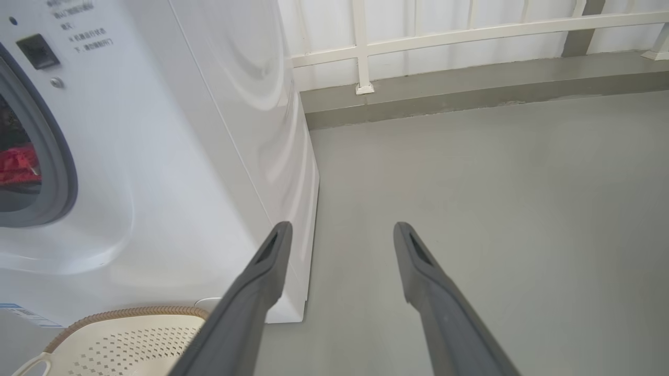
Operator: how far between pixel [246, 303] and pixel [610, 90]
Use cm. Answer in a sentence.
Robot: They're about 128.6 cm apart.
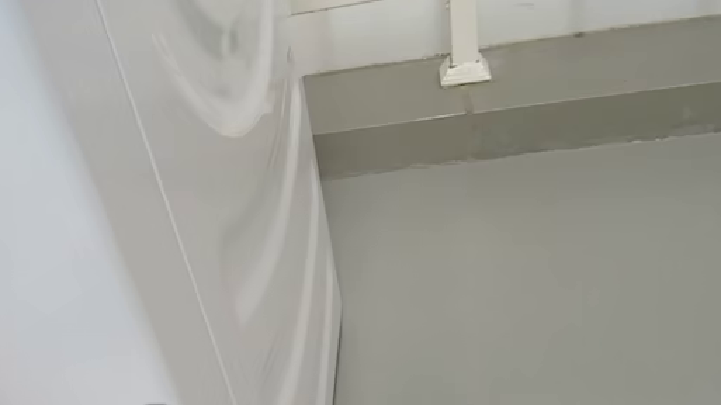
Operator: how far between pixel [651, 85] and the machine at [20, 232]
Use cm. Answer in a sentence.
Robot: They're about 91.4 cm apart.
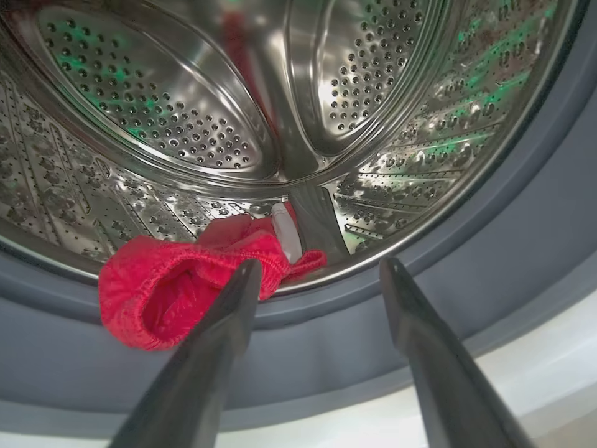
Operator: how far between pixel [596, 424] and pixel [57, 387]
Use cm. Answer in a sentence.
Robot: They're about 29.9 cm apart.
